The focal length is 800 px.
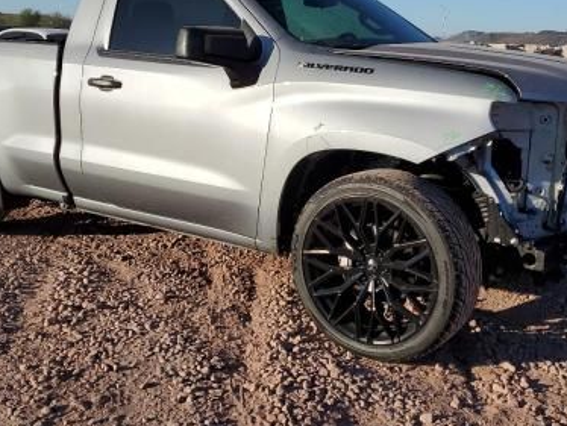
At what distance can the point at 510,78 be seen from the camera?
334 cm

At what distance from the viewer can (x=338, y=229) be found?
12.3ft

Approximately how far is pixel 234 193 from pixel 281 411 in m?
1.31

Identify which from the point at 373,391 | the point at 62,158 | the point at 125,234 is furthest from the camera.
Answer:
the point at 125,234

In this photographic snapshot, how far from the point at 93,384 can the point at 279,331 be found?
99 centimetres

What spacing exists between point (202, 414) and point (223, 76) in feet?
5.85

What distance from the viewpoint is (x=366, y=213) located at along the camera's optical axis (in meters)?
3.65

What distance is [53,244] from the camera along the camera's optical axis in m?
5.34

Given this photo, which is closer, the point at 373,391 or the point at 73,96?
the point at 373,391

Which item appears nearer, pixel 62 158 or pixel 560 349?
pixel 560 349

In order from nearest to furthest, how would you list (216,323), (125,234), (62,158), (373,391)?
(373,391) → (216,323) → (62,158) → (125,234)

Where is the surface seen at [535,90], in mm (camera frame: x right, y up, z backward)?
(1066, 519, -3337)

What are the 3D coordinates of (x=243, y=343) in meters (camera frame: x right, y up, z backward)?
(-0.19, -0.62, -3.82)

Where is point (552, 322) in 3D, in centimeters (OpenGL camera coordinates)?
(142, -57, -426)

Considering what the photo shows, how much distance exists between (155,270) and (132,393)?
1.62 metres

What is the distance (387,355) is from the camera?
11.8 feet

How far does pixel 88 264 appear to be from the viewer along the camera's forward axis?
491cm

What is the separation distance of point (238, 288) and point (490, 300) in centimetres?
143

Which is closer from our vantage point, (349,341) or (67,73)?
(349,341)

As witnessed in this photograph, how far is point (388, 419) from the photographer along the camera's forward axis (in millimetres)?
3145

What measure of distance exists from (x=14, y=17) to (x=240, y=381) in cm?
7269

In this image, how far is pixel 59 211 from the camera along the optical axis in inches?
245

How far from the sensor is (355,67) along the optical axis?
3.71m
